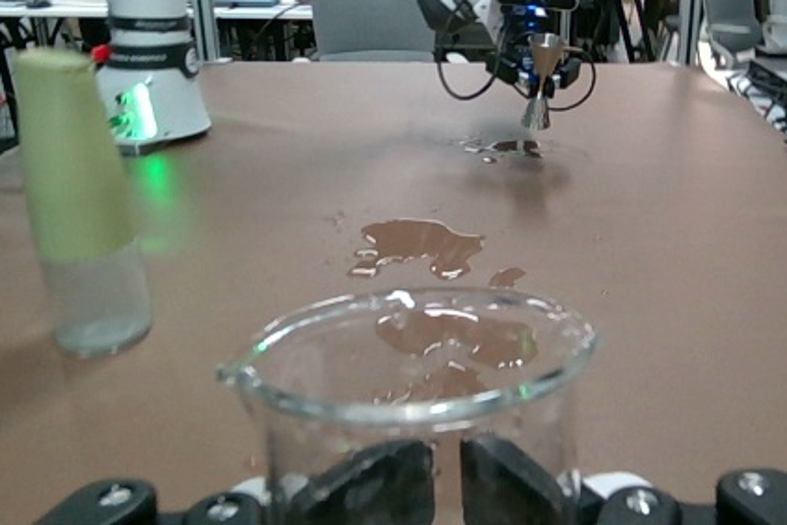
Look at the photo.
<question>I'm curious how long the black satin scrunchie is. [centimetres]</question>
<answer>No black satin scrunchie in view</answer>
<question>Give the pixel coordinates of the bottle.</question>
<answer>(79,205)</answer>
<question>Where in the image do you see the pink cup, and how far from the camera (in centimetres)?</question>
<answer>No pink cup visible</answer>
